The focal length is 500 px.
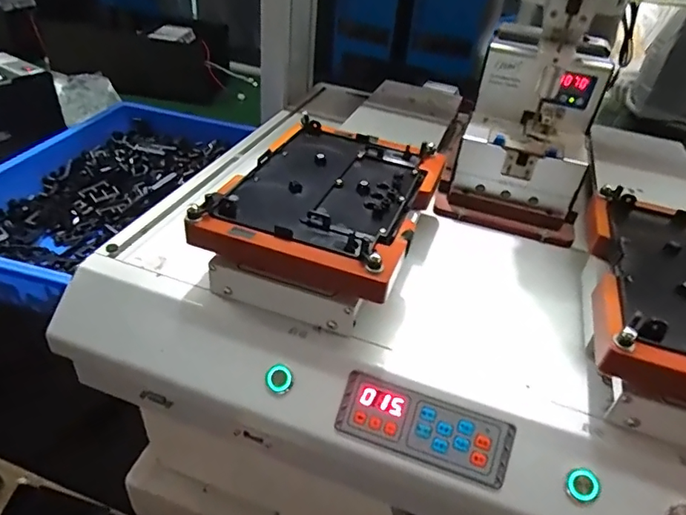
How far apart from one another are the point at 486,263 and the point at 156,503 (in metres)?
0.49

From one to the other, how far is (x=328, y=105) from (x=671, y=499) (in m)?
0.67

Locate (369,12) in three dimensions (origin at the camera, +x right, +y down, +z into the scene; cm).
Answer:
(6.4, -58.5, 118.9)

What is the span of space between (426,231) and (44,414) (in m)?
1.05

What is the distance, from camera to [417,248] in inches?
18.64

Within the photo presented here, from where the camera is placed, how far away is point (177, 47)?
46.31 inches

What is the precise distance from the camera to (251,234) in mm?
365

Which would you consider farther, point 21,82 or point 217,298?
point 21,82

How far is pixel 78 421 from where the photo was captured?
1171 mm

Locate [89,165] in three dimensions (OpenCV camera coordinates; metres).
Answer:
(-0.382, -0.139, 0.755)

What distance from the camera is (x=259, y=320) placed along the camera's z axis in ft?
1.27

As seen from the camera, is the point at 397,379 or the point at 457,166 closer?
the point at 397,379

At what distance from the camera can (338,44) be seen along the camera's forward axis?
3.980 feet

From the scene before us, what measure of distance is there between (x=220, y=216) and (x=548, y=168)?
1.041ft

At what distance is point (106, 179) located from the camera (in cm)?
74.4

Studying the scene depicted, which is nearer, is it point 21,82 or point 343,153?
point 343,153

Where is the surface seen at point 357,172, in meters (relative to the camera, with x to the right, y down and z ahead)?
(0.014, -0.077, 0.454)

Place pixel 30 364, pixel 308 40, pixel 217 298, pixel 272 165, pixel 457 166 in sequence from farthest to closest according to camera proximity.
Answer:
pixel 30 364
pixel 308 40
pixel 457 166
pixel 272 165
pixel 217 298

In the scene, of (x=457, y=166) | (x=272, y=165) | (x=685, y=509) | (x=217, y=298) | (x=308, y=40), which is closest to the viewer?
(x=685, y=509)

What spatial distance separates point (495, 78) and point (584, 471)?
38.5cm

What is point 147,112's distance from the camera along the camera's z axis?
2.954ft

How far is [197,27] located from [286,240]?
1.08m

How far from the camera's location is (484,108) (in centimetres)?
54.3
